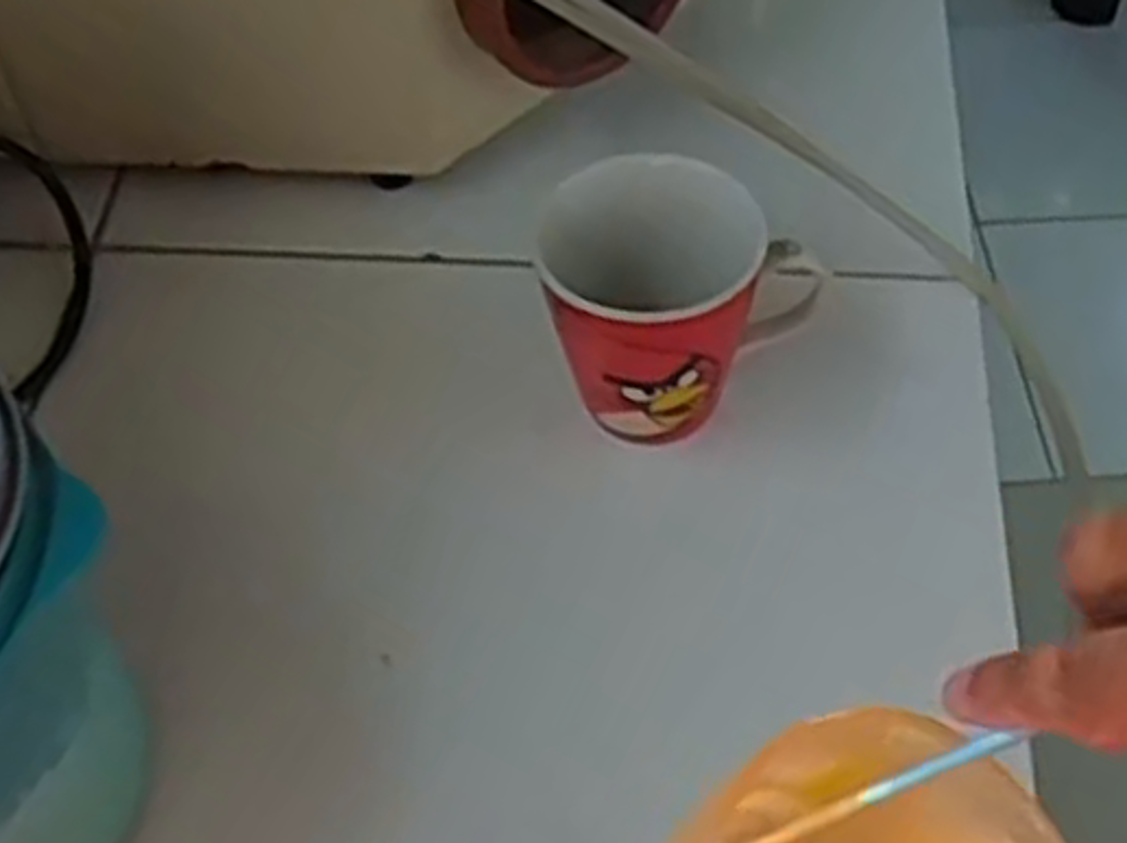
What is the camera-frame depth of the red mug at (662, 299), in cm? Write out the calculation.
Edges: (760, 207), (577, 392)
Actual size parallel to the image plane ≈ 10.3 cm
Size in pixels = √((760 − 577)² + (392 − 207)²) = 260 px
Focal length ≈ 1500 px
Depth = focal length × actual size ÷ size in pixels = 1500 × 10.3 ÷ 260 = 59.4 cm
